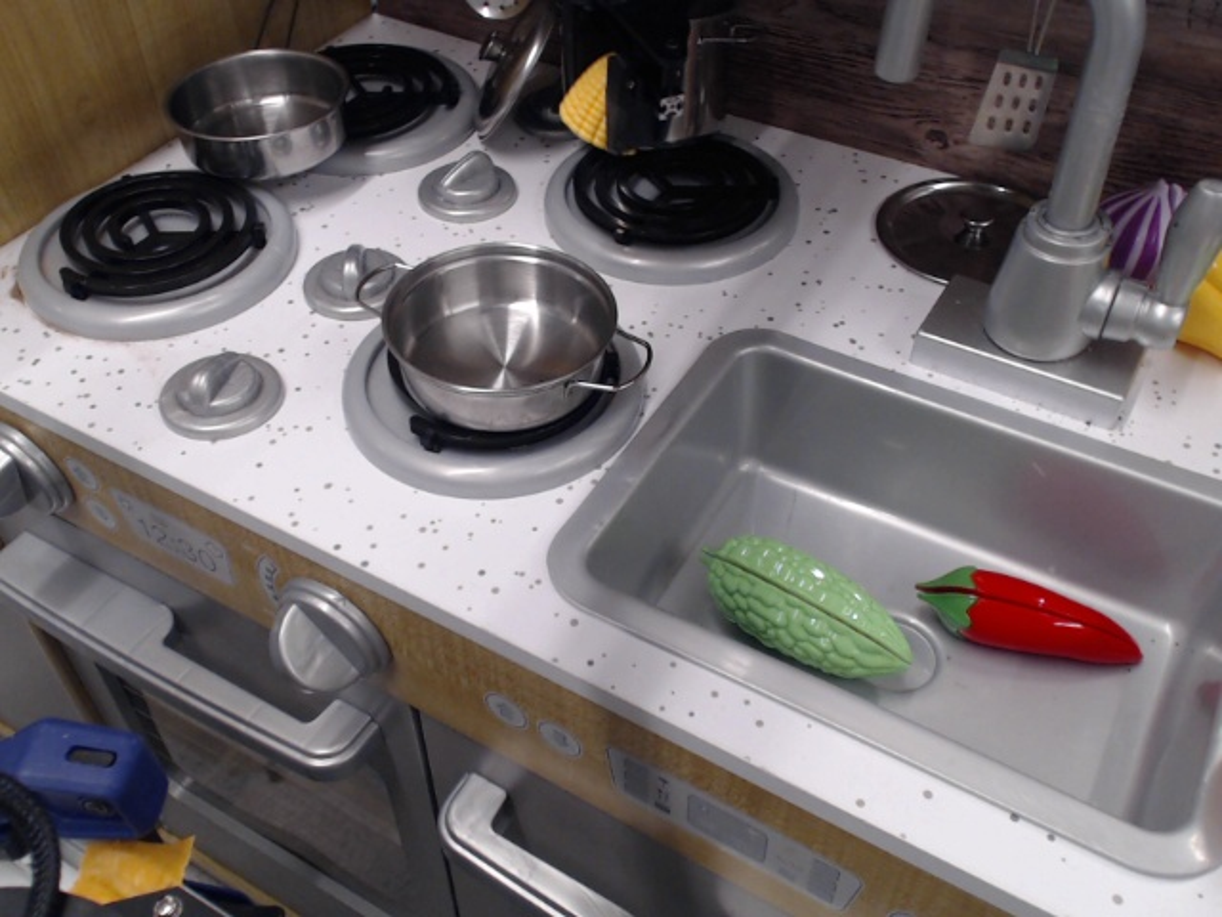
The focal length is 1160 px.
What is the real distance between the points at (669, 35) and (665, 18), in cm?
1.1
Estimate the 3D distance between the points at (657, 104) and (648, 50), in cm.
2.2
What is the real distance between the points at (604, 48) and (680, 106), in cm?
7.4
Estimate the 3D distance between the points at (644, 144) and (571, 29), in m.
0.057
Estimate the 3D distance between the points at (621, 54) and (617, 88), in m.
0.020
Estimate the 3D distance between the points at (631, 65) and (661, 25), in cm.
1.9
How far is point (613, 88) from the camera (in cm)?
47.4
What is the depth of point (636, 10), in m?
0.460
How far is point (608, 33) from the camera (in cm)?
48.5
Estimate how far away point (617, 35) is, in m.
0.479
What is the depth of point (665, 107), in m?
0.460
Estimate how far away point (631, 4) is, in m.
0.459
